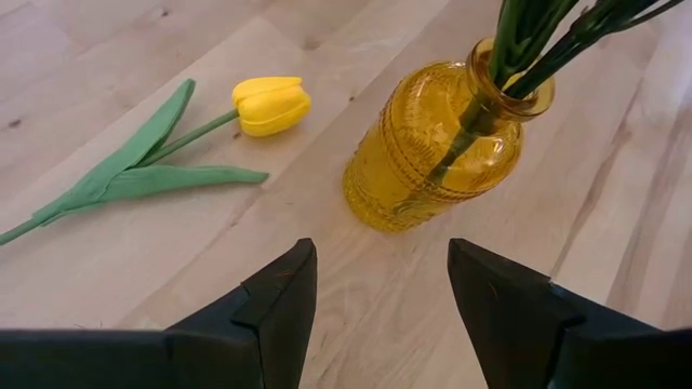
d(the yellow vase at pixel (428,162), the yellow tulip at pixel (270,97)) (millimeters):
105
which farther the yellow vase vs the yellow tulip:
yellow tulip
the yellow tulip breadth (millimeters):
41
